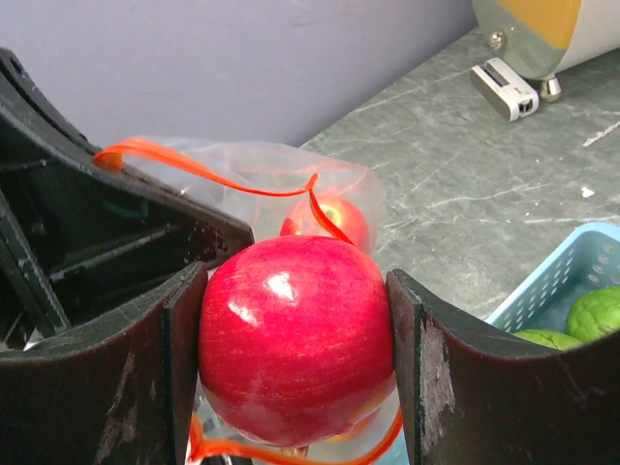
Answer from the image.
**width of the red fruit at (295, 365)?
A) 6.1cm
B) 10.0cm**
A)

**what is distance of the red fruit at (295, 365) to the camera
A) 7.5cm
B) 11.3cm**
B)

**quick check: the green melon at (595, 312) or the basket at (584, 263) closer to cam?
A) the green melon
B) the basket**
A)

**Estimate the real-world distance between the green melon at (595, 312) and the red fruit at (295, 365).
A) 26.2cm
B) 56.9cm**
A)

